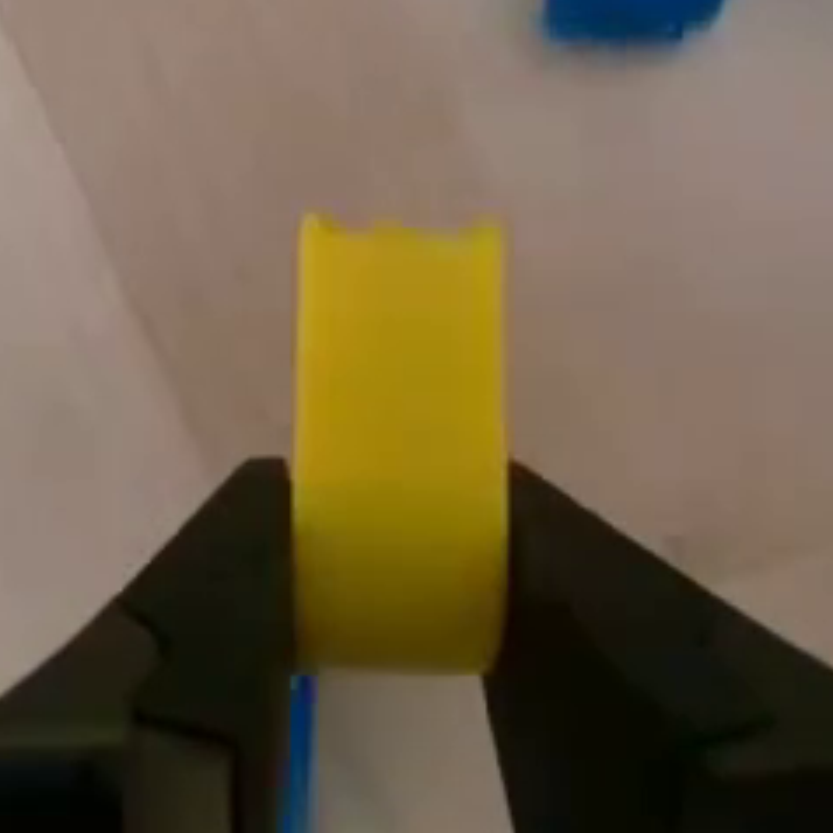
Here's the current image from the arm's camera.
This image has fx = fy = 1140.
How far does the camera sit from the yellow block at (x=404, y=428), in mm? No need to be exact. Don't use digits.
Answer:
Ninety millimetres
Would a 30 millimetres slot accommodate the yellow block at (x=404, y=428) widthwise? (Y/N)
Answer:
Y
